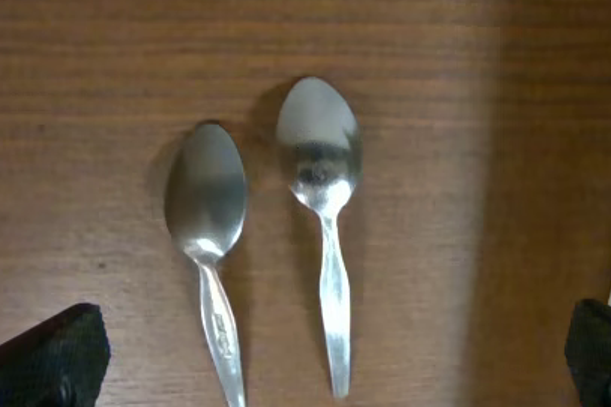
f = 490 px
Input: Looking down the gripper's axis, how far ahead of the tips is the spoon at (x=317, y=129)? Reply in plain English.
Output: I'd say 7.9 centimetres.
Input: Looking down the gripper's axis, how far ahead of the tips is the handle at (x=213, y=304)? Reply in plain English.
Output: I'd say 6.6 centimetres.
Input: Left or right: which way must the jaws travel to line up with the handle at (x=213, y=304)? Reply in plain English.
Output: Should be left.
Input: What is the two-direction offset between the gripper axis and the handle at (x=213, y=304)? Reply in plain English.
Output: Move the gripper 4.6 centimetres left and 5.6 centimetres down.
